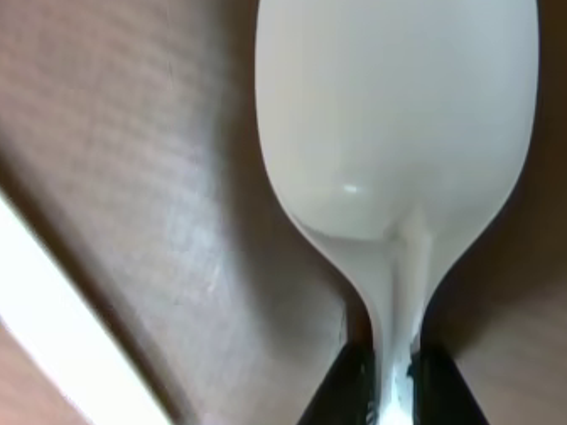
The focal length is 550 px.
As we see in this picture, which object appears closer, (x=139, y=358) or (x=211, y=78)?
(x=211, y=78)

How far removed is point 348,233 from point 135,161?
0.034m

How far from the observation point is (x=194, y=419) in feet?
0.377

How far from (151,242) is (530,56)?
65 millimetres

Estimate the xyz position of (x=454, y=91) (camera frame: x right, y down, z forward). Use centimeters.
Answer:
(2.3, -1.6, 7.0)

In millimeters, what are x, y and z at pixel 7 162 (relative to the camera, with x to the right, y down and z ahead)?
(-41, -8, 92)

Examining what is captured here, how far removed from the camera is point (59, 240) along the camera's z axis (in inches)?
3.85

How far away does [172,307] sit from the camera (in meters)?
0.101

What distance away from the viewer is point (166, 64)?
79 millimetres

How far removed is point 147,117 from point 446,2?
45 millimetres

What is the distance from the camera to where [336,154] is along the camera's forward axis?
7.8 centimetres

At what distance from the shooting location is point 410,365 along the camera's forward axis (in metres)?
0.089

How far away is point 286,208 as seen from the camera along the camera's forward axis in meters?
0.084

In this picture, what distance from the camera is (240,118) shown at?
0.080 meters

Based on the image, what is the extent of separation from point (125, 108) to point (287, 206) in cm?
2.7

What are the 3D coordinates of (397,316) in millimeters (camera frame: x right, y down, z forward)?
(19, 17, 91)

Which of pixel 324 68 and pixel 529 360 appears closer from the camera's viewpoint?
pixel 324 68

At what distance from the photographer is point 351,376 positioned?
7.8 centimetres

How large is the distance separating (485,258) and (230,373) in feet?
0.171

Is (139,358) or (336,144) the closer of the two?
(336,144)
